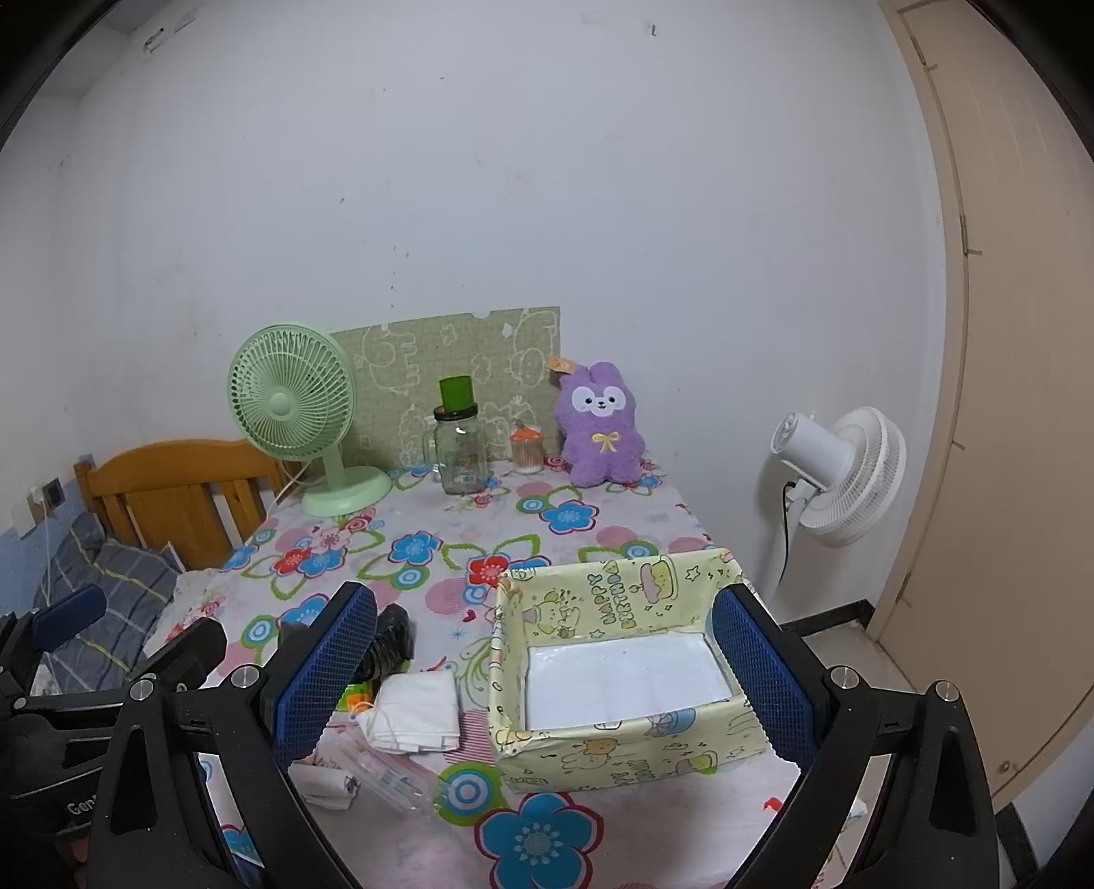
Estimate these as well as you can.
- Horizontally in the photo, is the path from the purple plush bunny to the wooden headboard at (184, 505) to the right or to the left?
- Left
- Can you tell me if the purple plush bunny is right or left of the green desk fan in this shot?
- Right
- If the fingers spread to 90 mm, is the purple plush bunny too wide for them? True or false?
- True
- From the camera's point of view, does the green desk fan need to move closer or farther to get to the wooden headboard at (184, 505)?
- Farther
